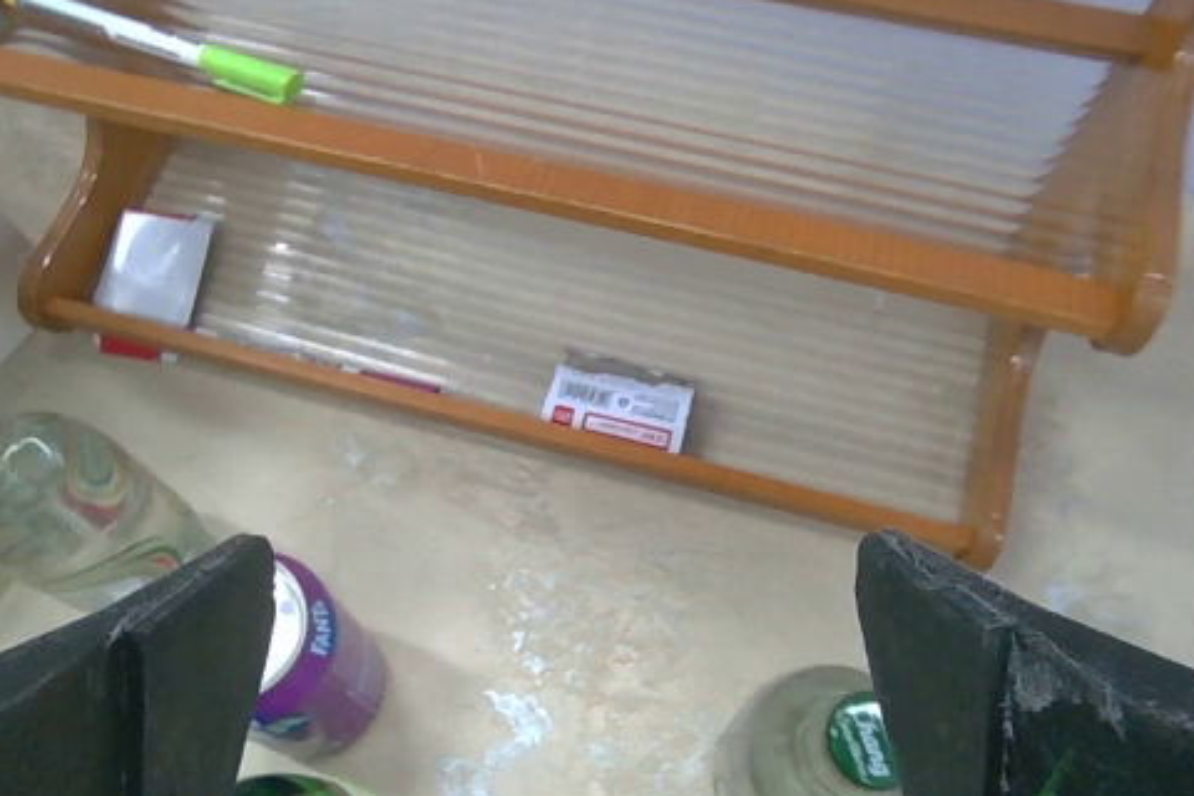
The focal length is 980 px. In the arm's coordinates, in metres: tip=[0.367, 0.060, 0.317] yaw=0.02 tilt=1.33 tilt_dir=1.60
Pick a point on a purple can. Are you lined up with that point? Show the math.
Purple can: pixel (324, 675)
Spot straight below the gripper: (601, 775)
Error right in the image: about -0.099 m
Error up in the image: about 0.026 m
Image right, in the arm's axes = (cos(yaw), sin(yaw)) = (cos(0.02), sin(0.02)) = (1.000, 0.020)
Image up, in the arm's axes = (-sin(yaw), cos(yaw)) = (-0.020, 1.000)
Move = error right * image right + error up * image up = -0.099 * (1.000, 0.020) + 0.026 * (-0.020, 1.000) = (-0.100, 0.024) m
New position = tip + move = (0.367, 0.060) + (-0.100, 0.024) = (0.267, 0.084) m
Length of the move = sqrt((-0.100)^2 + 0.024^2) = 0.103 m
Lined up (within 0.02 m)? 0.103 >= 0.02, so no
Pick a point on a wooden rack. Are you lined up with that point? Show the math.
Wooden rack: pixel (988, 215)
Spot straight below the gripper: (601, 775)
Error right in the image: about 0.186 m
Error up in the image: about 0.237 m
Image right, in the arm's axes = (cos(yaw), sin(yaw)) = (cos(0.02), sin(0.02)) = (1.000, 0.020)
Image up, in the arm's axes = (-sin(yaw), cos(yaw)) = (-0.020, 1.000)
Move = error right * image right + error up * image up = 0.186 * (1.000, 0.020) + 0.237 * (-0.020, 1.000) = (0.181, 0.241) m
New position = tip + move = (0.367, 0.060) + (0.181, 0.241) = (0.548, 0.301) m
Length of the move = sqrt(0.181^2 + 0.241^2) = 0.301 m
Lined up (within 0.02 m)? 0.301 >= 0.02, so no
